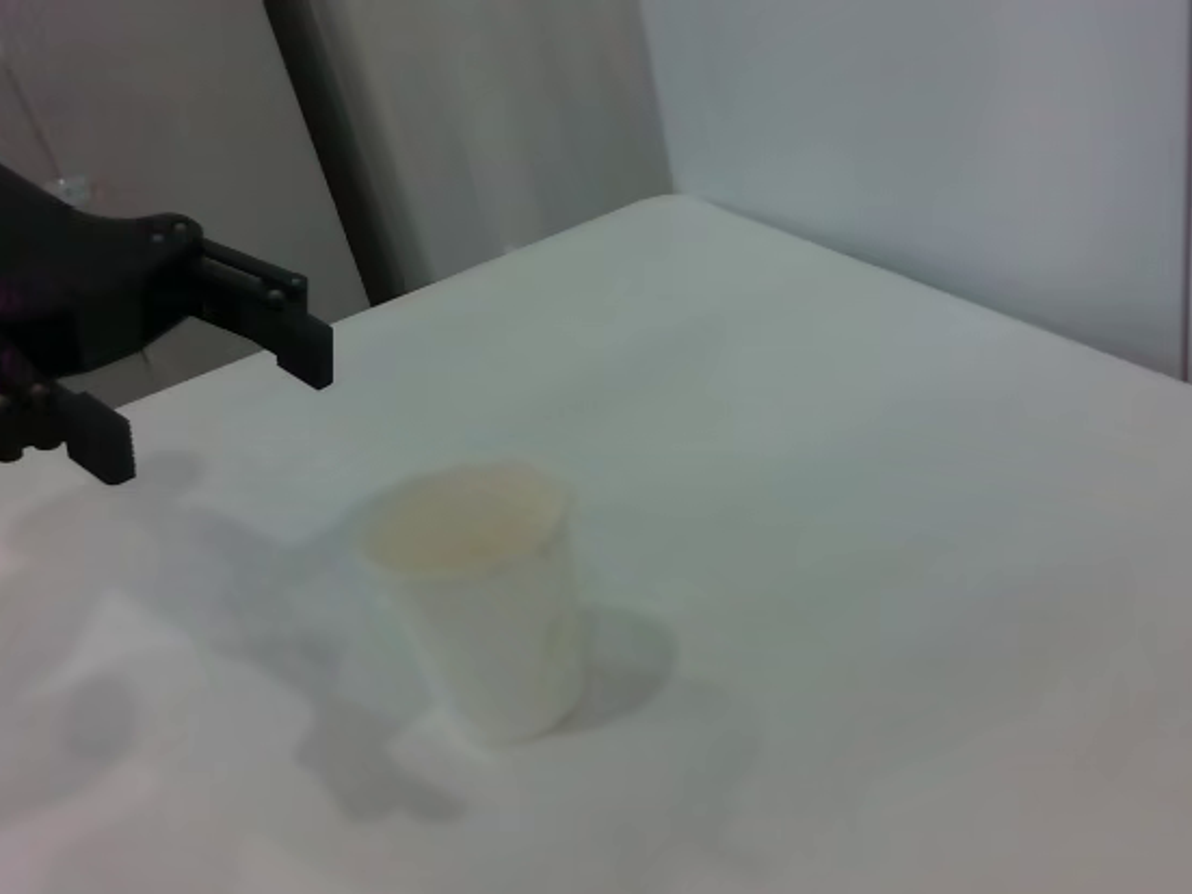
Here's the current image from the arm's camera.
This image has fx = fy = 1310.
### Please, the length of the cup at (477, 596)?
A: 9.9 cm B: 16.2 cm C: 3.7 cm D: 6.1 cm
A

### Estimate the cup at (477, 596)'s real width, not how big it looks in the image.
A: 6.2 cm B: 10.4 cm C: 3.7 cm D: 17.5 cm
A

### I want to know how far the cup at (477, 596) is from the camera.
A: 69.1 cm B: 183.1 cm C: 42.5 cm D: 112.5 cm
C

